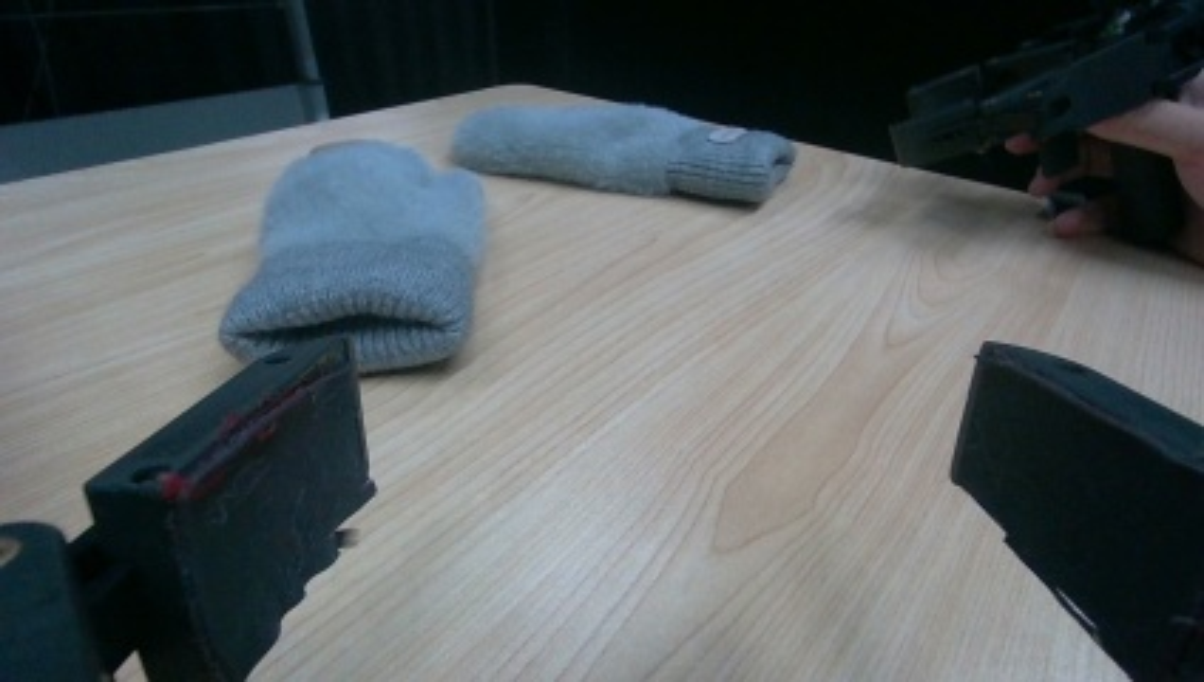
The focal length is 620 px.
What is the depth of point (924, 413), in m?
0.208
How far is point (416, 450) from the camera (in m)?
0.190
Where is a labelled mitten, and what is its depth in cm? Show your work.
Position in the image: (611, 140)
Edge pixels: (459, 130), (789, 167)
Apparent size = sqrt((789 - 459)^2 + (167 - 130)^2) = 332 px
Real size: about 21.4 cm
Distance = focal length * real size / apparent size = 620 * 21.4 / 332 = 40.0 cm
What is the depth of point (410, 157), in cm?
32.1
